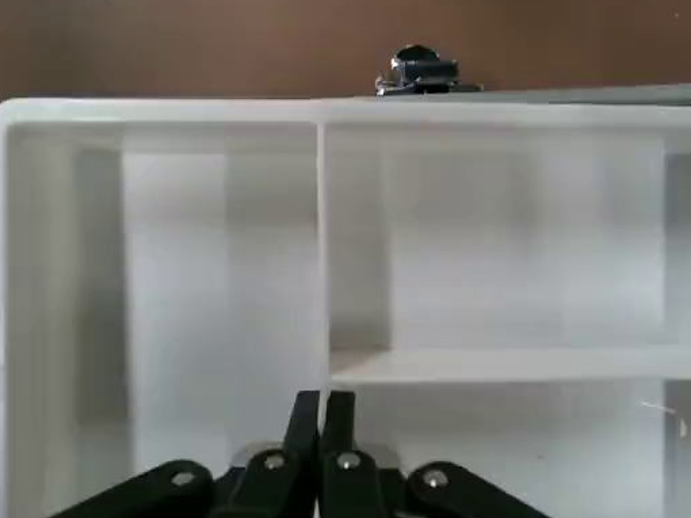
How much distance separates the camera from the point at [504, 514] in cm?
approx. 9.2 cm

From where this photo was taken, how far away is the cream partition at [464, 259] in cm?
approx. 16.6 cm

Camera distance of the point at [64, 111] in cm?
approx. 13.5 cm

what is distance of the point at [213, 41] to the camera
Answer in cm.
approx. 27.8 cm

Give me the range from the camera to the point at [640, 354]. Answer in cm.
approx. 16.6 cm

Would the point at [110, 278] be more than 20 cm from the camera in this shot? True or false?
false

